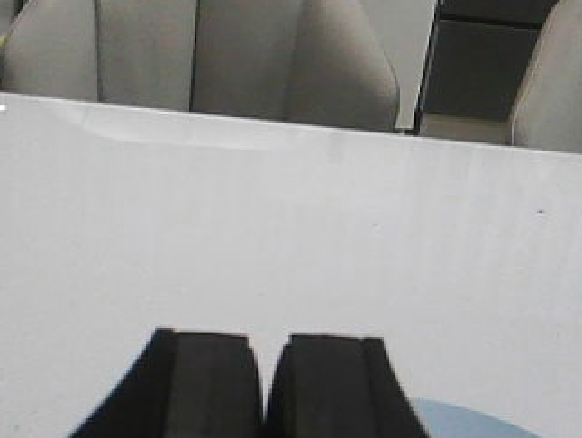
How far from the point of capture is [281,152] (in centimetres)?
82.7

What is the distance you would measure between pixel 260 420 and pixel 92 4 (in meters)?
1.07

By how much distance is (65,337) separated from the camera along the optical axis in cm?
48.3

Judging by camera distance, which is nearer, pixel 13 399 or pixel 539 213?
pixel 13 399

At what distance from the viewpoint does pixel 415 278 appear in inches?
23.92

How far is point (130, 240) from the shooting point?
609mm

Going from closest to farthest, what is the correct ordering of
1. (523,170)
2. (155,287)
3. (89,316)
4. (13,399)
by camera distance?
(13,399) → (89,316) → (155,287) → (523,170)

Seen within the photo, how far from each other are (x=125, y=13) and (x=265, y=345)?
2.379ft

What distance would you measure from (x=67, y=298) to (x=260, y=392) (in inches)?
17.26

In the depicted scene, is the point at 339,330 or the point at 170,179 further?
the point at 170,179

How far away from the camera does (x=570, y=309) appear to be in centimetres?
59.3

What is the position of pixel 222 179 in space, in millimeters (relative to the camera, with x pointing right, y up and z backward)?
(-58, 33, -743)

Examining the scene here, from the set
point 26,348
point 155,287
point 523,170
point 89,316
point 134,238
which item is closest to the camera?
point 26,348

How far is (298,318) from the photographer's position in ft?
1.76

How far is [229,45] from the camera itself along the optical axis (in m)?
1.16

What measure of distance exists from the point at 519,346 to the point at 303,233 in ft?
0.61

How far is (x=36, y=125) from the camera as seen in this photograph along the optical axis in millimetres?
810

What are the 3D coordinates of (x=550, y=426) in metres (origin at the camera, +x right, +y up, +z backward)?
(0.134, -0.107, -0.465)

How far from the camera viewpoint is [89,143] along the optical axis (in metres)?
0.78

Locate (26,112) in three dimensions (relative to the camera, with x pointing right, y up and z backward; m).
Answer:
(-0.253, 0.102, -0.838)

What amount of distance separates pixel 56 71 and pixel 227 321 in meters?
0.64

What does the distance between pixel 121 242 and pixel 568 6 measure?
73.4 centimetres

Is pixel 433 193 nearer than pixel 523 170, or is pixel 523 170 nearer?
pixel 433 193
